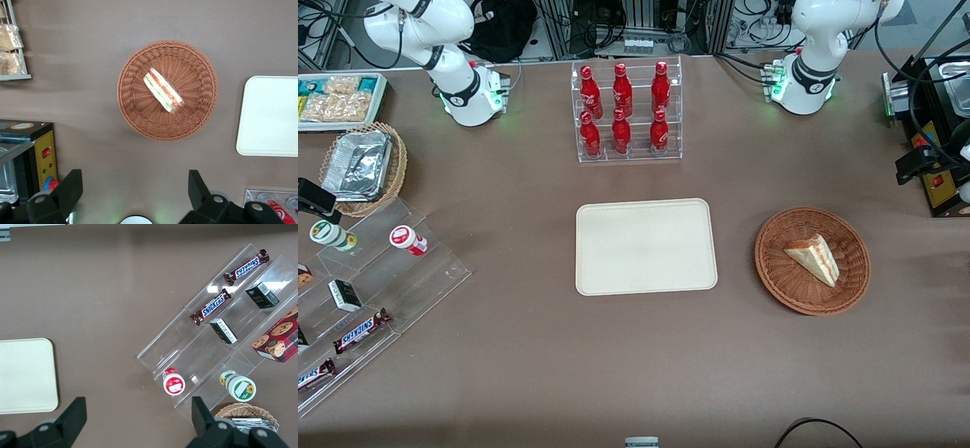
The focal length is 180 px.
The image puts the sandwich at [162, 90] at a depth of 48.6 cm.
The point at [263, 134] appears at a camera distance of 59.8 cm.
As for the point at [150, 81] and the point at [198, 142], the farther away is the point at [198, 142].
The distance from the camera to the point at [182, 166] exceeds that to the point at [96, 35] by 9.7 cm.
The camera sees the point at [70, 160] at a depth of 65.3 cm.
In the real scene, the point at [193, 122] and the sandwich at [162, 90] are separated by 15.4 cm, point to point.
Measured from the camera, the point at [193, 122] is 56.3 cm away.
